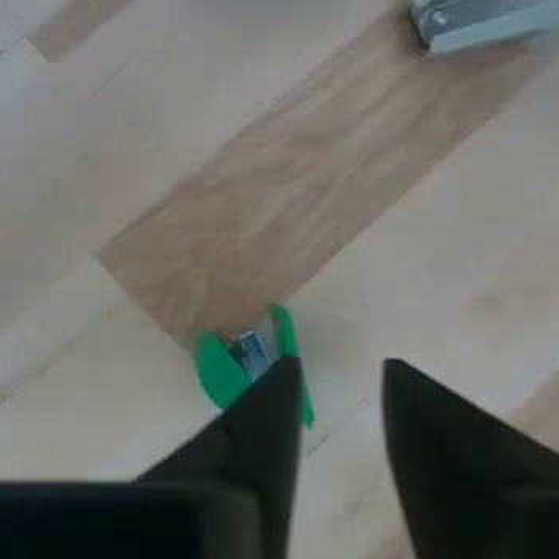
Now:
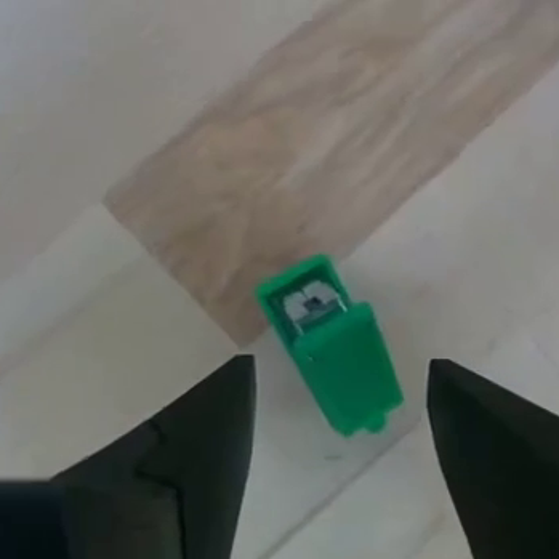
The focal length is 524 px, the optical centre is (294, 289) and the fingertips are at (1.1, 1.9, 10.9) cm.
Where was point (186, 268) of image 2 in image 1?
[160, 308]
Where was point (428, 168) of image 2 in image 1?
[348, 233]
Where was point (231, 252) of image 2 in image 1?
[196, 294]
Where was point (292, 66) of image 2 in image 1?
[244, 153]
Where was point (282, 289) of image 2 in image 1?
[236, 325]
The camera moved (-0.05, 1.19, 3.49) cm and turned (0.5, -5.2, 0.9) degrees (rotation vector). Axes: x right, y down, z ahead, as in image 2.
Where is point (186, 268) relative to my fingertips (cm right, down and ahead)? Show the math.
Match in image 1: (160, 308)
Lens distortion: small
Corrected for the turn = (160, 308) rotated by (-0.5, 5.2, -0.9) degrees = (210, 314)
Parallax in y = 314 − 268 = 46 px
Pixels from centre = 314 − 289 = 25 px
Depth = (focal length × move down − pixels from centre × move ahead) / parallax = (524 × 1.19 − 25 × 3.49) / 46 = (623.56 − 87.25) / 46 = 536.31 / 46 = 11.7 cm
Right of the camera = (x − centre x) × depth / focal length = (186 − 294) × 11.7 / 524 = -2.4 cm
Down from the camera = (y − centre y) × depth / focal length = (268 − 289) × 11.7 / 524 = -0.5 cm
Offset = (right, down, depth) − fingertips = (-2.4, -0.5, 11.7) − (1.1, 1.9, 10.9) = (-3.5, -2.4, 0.8) cm
Between the fingers? no
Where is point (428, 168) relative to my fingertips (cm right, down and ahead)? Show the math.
Match in image 1: (348, 233)
Lens distortion: small
Corrected for the turn = (348, 233) rotated by (-0.5, 5.2, -0.9) degrees = (396, 236)
Parallax in y = 236 − 168 = 68 px
Pixels from centre = 236 − 289 = -53 px
Depth = (focal length × move down − pixels from centre × move ahead) / parallax = (524 × 1.19 − (-53) × 3.49) / 68 = (623.56 − (-184.97)) / 68 = 808.53 / 68 = 11.9 cm
Right of the camera = (x − centre x) × depth / focal length = (428 − 294) × 11.9 / 524 = 3.0 cm
Down from the camera = (y − centre y) × depth / focal length = (168 − 289) × 11.9 / 524 = -2.7 cm
Offset = (right, down, depth) − fingertips = (3.0, -2.7, 11.9) − (1.1, 1.9, 10.9) = (1.9, -4.6, 1.0) cm
Between the fingers? no
